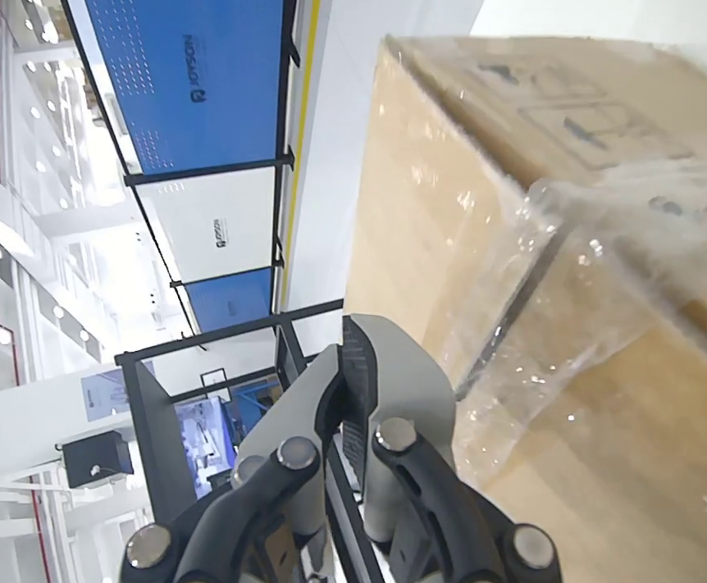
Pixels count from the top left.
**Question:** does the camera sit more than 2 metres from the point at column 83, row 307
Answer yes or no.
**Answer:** yes

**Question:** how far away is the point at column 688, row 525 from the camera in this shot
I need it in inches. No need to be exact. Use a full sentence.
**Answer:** The estimated depth of the point at column 688, row 525 from the camera is 3 inches.

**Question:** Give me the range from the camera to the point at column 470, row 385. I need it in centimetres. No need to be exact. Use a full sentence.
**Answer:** The point at column 470, row 385 is at a depth of 15 centimetres.

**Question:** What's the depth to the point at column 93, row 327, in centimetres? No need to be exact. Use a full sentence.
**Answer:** The point at column 93, row 327 sits 516 centimetres from the camera.

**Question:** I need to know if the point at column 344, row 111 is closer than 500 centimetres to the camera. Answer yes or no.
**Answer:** yes

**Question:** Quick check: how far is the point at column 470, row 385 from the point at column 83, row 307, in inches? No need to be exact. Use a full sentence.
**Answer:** The real-world distance between the point at column 470, row 385 and the point at column 83, row 307 is approximately 243 inches.

